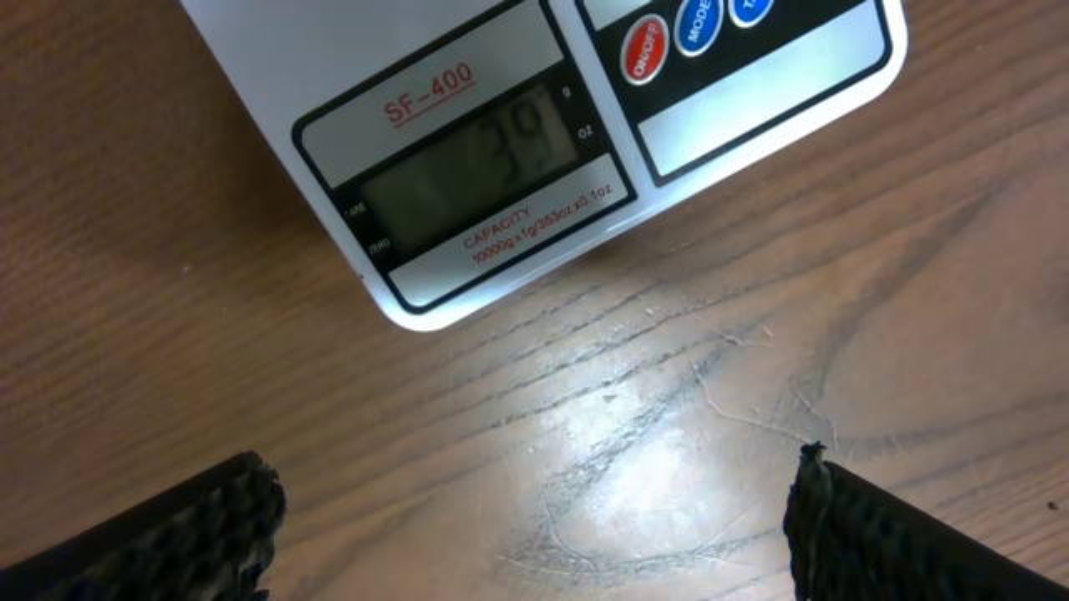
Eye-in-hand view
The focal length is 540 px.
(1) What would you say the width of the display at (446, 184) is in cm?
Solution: 2.1
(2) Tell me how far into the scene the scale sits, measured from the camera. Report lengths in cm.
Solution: 13.2
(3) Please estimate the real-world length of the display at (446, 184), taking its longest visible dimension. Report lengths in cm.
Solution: 5.2
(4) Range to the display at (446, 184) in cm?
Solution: 13.5
